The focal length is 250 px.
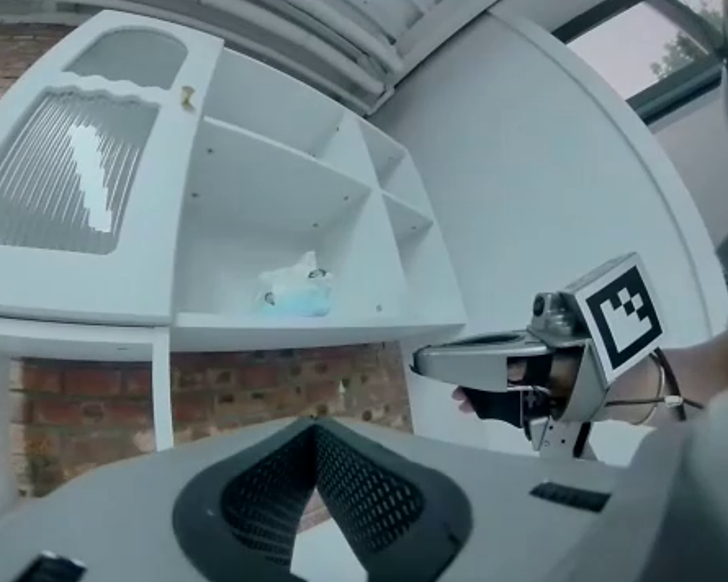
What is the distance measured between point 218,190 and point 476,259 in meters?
0.960

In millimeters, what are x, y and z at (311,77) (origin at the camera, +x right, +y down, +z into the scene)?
(-213, -1057, 976)

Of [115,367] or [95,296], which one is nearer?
[95,296]

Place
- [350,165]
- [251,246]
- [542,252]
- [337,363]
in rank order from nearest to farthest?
[251,246] < [350,165] < [337,363] < [542,252]

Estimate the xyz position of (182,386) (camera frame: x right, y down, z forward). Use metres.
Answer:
(-0.362, 0.199, 0.397)

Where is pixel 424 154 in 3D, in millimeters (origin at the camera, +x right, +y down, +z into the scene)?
(328, -697, 1190)

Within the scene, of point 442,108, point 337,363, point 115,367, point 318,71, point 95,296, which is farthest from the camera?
point 442,108

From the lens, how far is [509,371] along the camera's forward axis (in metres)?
0.167

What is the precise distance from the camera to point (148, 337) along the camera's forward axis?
0.169 metres

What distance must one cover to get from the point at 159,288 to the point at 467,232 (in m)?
1.096

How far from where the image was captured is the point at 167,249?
0.632 feet

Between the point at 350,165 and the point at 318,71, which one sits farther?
the point at 318,71

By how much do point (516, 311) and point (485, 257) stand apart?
24.4cm

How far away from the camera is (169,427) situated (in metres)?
0.157

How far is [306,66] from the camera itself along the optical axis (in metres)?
0.926

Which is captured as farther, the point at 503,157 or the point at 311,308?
the point at 503,157

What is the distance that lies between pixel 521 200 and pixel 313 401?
3.401 ft

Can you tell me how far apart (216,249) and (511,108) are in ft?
4.223

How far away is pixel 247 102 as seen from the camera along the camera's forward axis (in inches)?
20.19

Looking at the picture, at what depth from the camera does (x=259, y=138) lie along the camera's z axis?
0.353m

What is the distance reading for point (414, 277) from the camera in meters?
0.790

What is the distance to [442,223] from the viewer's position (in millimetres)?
1116

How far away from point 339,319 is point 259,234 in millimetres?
360
